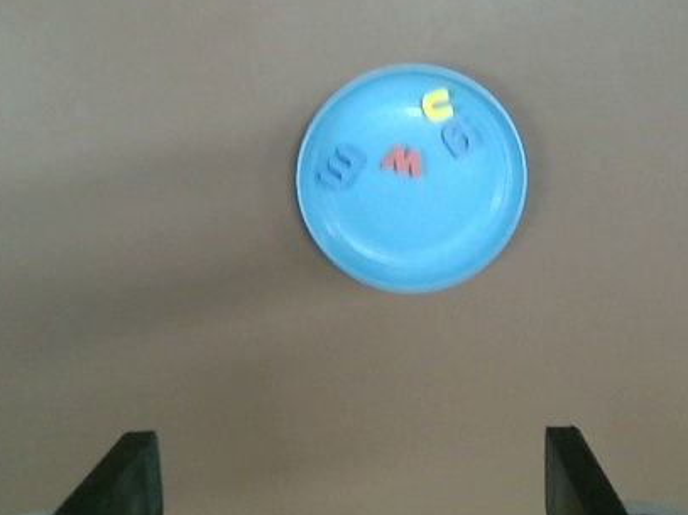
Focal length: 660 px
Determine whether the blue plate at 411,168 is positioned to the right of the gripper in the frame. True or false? True
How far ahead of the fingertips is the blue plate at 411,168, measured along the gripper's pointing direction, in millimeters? About 423 mm
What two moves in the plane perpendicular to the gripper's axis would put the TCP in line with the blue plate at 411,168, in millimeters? Right: 27 mm / up: 40 mm
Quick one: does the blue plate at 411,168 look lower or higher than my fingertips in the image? Higher
